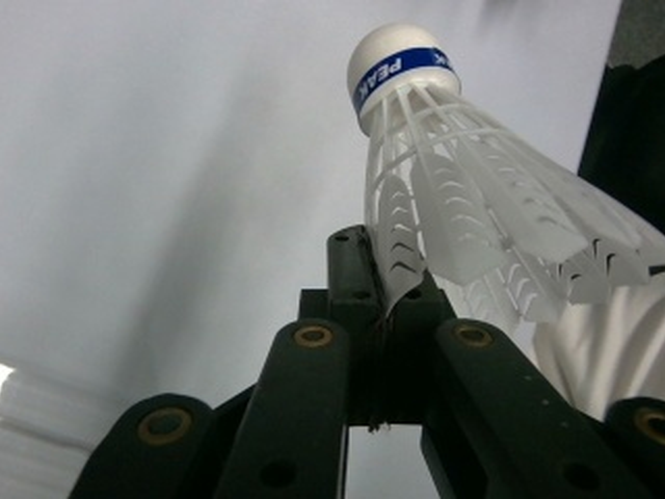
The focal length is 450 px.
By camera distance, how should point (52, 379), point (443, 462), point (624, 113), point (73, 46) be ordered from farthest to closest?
point (624, 113)
point (73, 46)
point (52, 379)
point (443, 462)

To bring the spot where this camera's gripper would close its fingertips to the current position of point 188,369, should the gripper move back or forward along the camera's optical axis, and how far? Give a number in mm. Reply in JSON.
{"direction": "forward", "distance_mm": 124}

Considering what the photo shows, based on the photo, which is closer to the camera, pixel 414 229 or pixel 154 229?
pixel 414 229

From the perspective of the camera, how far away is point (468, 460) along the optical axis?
0.067 meters

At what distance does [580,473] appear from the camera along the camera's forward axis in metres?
0.050

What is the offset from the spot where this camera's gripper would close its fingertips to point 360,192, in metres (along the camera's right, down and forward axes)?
(0.009, -0.041, 0.155)

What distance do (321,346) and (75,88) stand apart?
0.790ft

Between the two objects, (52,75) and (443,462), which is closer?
(443,462)

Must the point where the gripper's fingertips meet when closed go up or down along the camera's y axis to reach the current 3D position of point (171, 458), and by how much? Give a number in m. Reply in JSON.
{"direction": "down", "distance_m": 0.017}

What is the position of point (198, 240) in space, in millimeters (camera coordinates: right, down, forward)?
(-74, -5, 246)

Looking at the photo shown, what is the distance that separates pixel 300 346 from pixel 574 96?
1.036 feet

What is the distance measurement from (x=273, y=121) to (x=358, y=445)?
19.1 centimetres

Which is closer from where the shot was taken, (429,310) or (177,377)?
(429,310)

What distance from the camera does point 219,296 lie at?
0.245m

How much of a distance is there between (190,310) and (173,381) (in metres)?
0.038

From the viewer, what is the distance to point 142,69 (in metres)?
0.250

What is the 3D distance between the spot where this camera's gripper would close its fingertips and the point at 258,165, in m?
0.162

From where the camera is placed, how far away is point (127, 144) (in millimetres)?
244

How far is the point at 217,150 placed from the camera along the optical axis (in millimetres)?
254

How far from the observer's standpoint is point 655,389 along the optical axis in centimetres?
29.1

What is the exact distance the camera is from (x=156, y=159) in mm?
246

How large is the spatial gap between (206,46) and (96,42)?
60 millimetres

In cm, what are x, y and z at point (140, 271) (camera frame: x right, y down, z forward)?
(-10.2, 1.2, 23.8)

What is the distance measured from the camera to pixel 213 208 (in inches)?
9.82

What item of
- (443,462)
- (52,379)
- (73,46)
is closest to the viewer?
(443,462)

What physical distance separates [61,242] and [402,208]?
0.209 meters

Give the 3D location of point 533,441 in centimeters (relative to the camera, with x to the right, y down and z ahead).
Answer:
(2.3, 2.3, 5.3)
